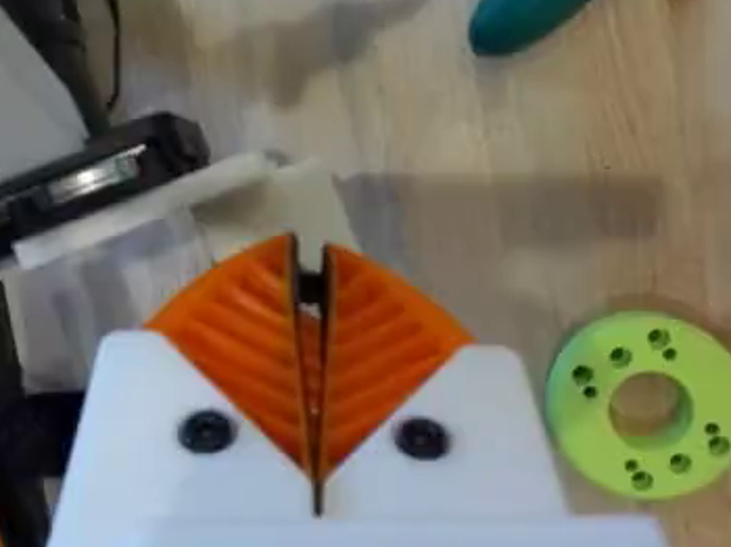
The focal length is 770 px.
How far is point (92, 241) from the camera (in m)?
0.20
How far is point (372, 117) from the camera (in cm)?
38.2
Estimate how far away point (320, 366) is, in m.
0.16
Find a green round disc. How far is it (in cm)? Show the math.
Location: (650, 462)
Opposite edges: (647, 312), (647, 497)
Apparent size = 497 − 312 = 185 px
Physical size ≈ 8.9 cm
Distance = focal length × physical size ÷ apparent size = 770 × 8.9 ÷ 185 = 37.0 cm
